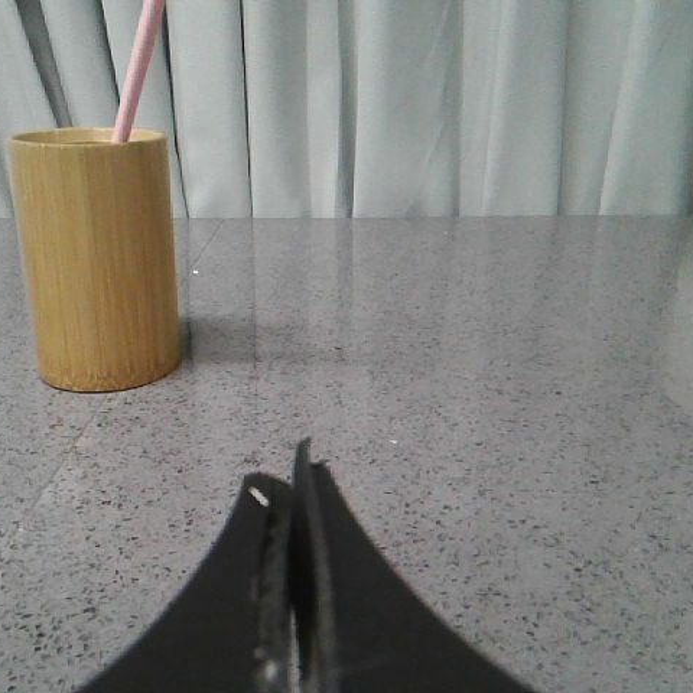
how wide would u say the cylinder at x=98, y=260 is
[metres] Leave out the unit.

0.078

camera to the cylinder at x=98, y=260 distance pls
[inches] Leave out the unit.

14.0

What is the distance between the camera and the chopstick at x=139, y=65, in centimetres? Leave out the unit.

32.5

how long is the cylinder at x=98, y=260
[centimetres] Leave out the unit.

14.9

